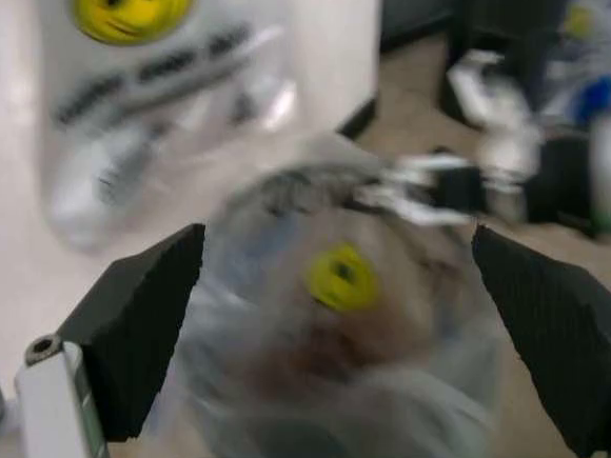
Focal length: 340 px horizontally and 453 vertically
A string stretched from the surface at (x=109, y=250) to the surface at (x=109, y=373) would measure 14.5 in.
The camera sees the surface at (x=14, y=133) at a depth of 13.2 in.
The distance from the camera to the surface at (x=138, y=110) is 15.5 in.
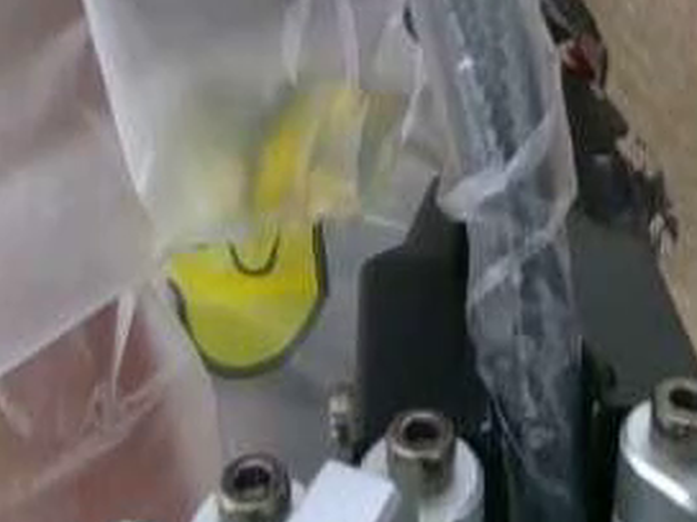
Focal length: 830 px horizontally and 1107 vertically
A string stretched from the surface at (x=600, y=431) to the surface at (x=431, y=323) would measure 0.9 in.
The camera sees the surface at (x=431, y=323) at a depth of 4.1 in.
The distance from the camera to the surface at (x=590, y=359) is 3.8 in.
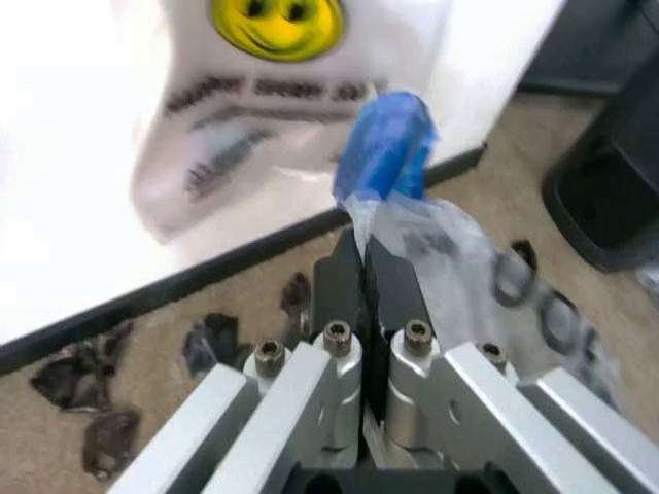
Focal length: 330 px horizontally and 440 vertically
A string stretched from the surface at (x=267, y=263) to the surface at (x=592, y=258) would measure 26.7 in.
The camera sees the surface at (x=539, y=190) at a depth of 31.1 in.
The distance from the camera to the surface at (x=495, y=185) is 30.6 in.
